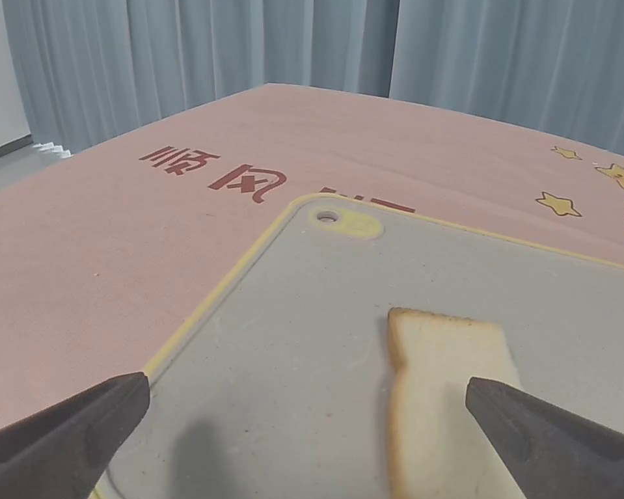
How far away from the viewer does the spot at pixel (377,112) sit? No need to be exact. approx. 39 cm
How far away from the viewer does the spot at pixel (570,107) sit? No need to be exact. approx. 69 cm
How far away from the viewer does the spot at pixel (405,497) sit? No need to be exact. approx. 8 cm
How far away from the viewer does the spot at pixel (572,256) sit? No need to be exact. approx. 18 cm
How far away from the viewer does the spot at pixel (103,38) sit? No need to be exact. approx. 133 cm
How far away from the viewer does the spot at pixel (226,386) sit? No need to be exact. approx. 12 cm
